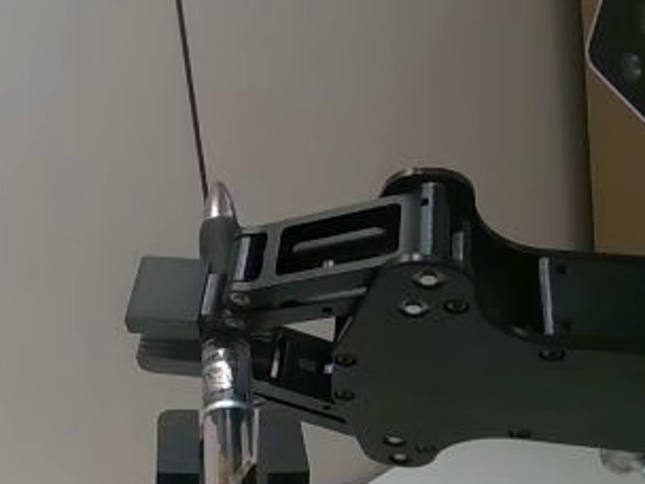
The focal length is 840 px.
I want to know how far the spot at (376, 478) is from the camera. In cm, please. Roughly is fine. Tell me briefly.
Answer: About 62 centimetres.
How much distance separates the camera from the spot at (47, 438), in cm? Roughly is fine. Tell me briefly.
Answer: It's 42 centimetres away.
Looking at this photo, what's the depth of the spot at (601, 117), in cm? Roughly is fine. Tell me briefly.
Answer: Around 76 centimetres.
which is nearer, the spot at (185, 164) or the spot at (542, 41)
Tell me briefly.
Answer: Closer: the spot at (185, 164)
